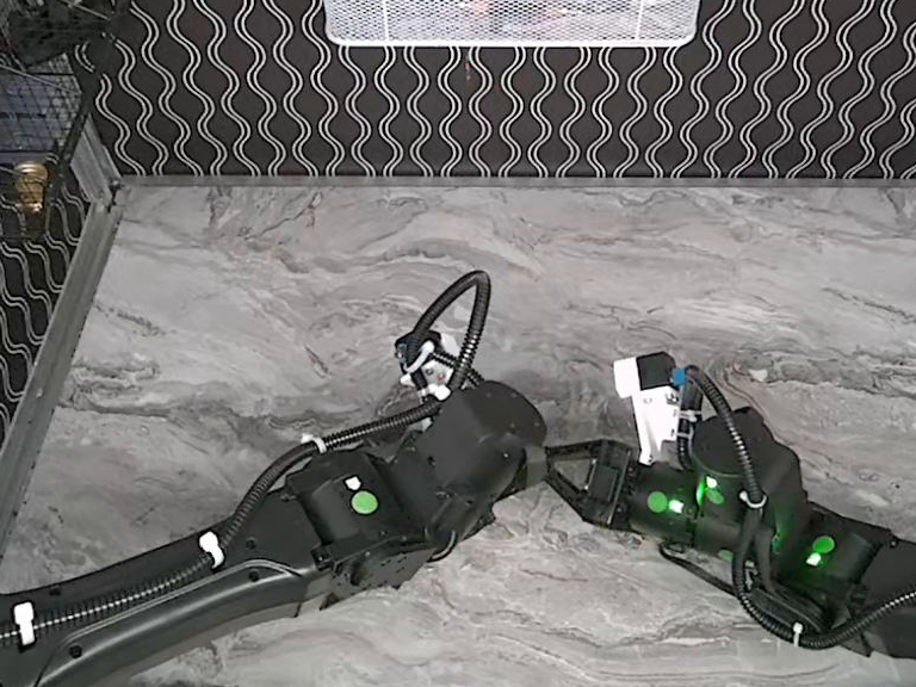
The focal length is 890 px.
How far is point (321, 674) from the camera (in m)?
0.830
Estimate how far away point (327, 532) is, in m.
0.529
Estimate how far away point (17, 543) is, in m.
0.909
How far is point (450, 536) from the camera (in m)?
0.587
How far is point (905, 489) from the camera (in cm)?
94.7
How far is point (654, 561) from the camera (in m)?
0.894
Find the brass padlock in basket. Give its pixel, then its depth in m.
(30, 175), 0.821 m
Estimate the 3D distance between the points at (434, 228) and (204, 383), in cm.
35.4
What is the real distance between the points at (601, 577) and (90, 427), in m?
0.581
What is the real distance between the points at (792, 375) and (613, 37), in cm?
43.9
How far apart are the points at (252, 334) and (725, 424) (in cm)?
65.4
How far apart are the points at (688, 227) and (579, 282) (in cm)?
18.0
